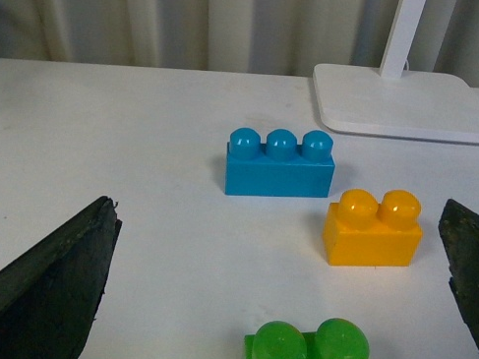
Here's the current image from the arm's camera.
Prompt: With two side-by-side cameras at this spot, which would have the smaller pixel offset between views: the yellow block seen at <368, 232> or the green block seen at <339, 345>?
A) the green block
B) the yellow block
Response: B

Prompt: Which is safer from a crop that removes the bottom part of the photo, the yellow block seen at <368, 232> or the green block seen at <339, 345>?
A) the green block
B) the yellow block
Response: B

Prompt: Would panning the wrist camera slightly left bring the yellow block seen at <368, 232> nearer the image centre?
A) yes
B) no
Response: B

Prompt: Which side of the green block seen at <339, 345> is its near side to the gripper, left or right, as the camera sees it?
A) right
B) left
Response: B

